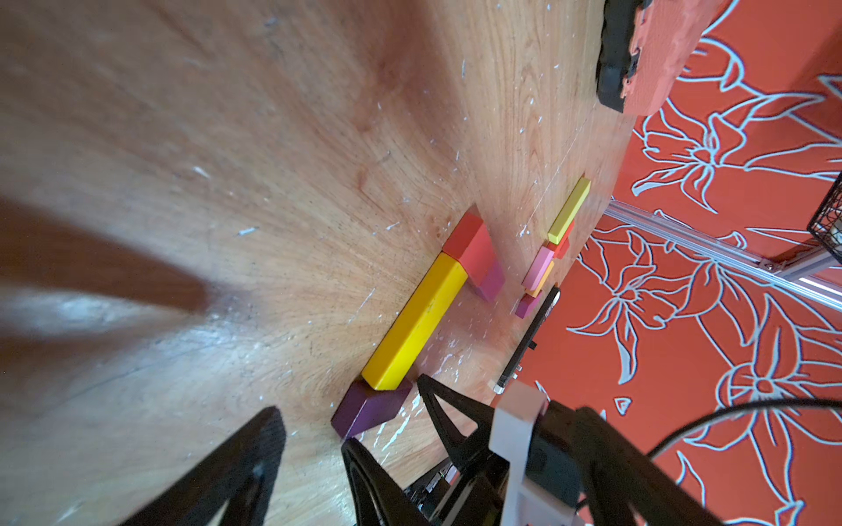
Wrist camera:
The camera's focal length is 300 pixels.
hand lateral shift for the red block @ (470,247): Right by 1 in
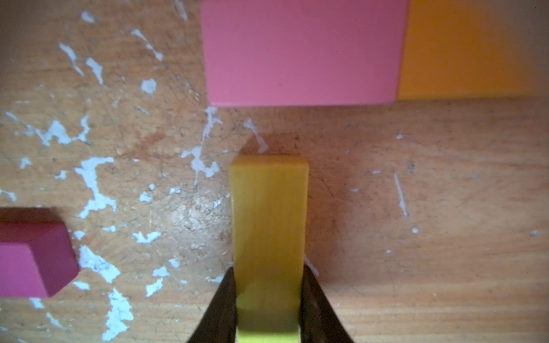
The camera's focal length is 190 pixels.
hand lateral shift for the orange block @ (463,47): Right by 2 in
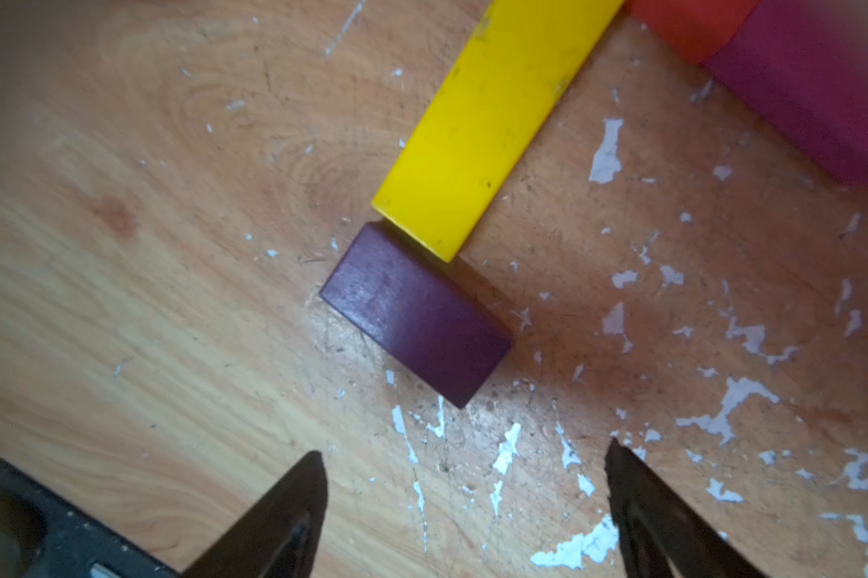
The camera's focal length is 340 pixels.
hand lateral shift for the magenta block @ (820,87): Right by 4 in
